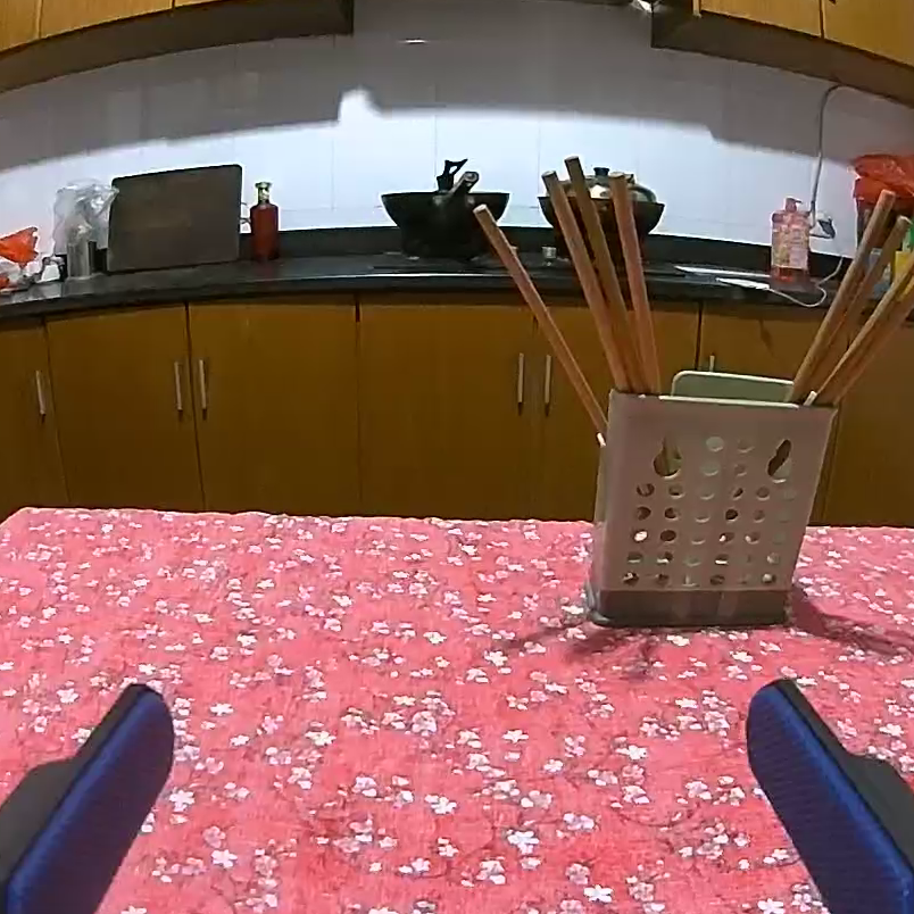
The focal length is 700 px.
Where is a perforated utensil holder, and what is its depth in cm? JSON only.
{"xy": [707, 472], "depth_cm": 37.3}
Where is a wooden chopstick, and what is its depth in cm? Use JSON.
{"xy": [632, 257], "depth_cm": 30.1}
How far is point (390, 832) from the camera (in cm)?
25.8
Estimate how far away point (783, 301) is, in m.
1.446
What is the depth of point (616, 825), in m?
0.261
